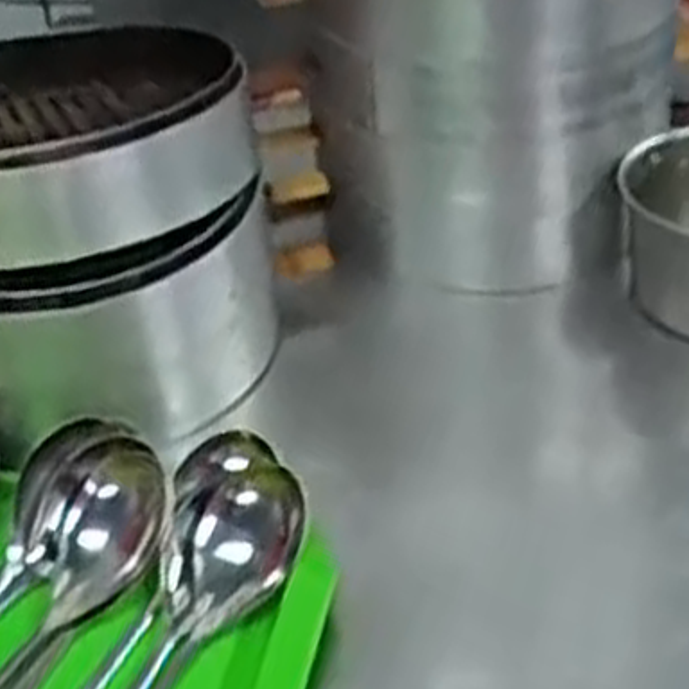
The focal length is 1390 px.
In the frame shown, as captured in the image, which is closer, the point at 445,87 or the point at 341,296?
the point at 445,87

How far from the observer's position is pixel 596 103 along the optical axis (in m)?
0.97

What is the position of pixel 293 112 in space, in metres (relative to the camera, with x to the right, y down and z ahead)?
(-0.037, -0.167, 0.993)

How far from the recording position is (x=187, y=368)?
940mm

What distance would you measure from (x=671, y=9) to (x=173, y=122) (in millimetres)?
395

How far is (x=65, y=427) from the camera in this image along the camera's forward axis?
865 mm

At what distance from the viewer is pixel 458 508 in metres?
0.88

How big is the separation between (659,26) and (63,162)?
438mm

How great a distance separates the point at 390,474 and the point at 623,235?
0.24m

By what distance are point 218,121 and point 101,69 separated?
0.18 m

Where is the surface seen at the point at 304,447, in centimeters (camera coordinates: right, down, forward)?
(-2.9, 7.4, 101.1)

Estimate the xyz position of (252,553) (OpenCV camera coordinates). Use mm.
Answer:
(-52, 118, 798)

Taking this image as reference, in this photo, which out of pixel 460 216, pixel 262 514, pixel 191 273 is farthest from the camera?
pixel 460 216

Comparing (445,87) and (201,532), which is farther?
(445,87)

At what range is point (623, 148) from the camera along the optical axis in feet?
3.24

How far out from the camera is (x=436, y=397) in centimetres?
102.9

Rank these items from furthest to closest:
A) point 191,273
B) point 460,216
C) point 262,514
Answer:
point 460,216 → point 191,273 → point 262,514

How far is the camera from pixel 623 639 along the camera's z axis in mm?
796

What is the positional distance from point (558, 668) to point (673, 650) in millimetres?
65

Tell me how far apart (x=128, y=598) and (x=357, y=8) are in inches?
16.04

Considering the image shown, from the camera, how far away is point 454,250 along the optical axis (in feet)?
3.30

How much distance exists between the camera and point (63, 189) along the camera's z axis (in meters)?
0.85

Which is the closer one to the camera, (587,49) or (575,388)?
(587,49)
